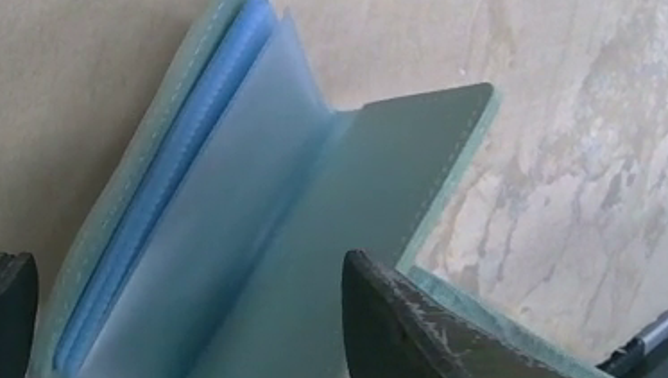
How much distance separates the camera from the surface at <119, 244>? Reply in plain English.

Looking through the camera, the surface at <119, 244> is about 17.1 centimeters away.

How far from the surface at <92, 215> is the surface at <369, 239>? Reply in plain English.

The actual distance between the surface at <369, 239> and the surface at <92, 215> is close to 6.5 centimeters.

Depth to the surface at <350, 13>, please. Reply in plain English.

From where the picture was taken, the surface at <350, 13> is about 24.1 centimeters away.

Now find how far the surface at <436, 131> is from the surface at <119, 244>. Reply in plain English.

Going straight from the surface at <119, 244> to the surface at <436, 131> covers 7.7 centimeters.

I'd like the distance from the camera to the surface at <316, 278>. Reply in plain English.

The image puts the surface at <316, 278> at a depth of 17.9 centimeters.

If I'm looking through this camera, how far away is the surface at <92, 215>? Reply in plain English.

The z-distance from the camera to the surface at <92, 215> is 17.8 centimeters.

